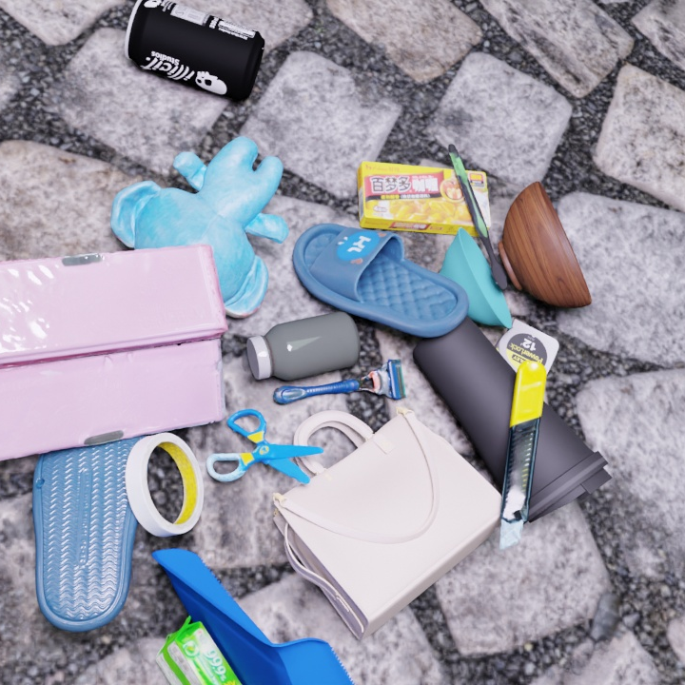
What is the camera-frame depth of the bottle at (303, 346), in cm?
89.5
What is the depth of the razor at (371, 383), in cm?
90.9
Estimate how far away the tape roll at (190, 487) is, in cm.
80.6
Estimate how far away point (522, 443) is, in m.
0.805
